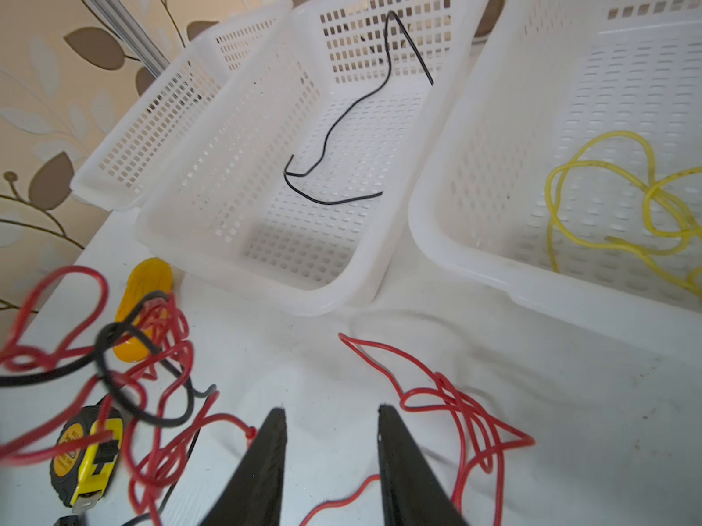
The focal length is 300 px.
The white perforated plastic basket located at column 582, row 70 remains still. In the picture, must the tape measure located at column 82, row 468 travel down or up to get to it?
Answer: Up.
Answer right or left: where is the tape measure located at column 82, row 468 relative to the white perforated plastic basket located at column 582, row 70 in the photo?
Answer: Left.
